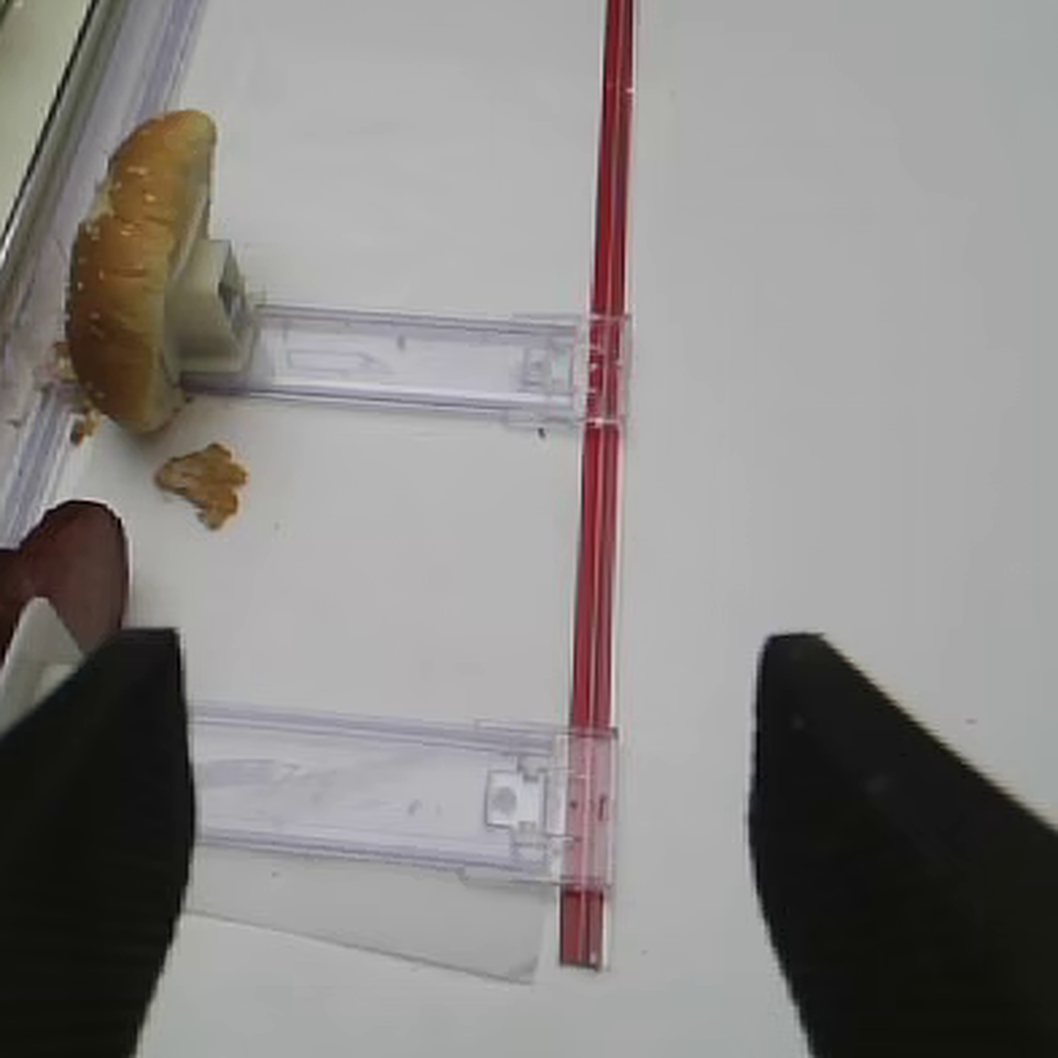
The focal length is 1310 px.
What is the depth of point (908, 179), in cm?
44.3
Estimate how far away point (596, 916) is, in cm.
31.1
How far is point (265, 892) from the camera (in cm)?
31.5
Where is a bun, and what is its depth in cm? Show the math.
Position in the image: (138, 235)
Edges: (112, 417), (157, 119)
Span in pixels = √((157 - 112)² + (417 - 119)²) = 301 px
Actual span ≈ 8.1 cm
Distance = focal length · actual span / span in pixels = 1310 · 8.1 / 301 = 35.3 cm
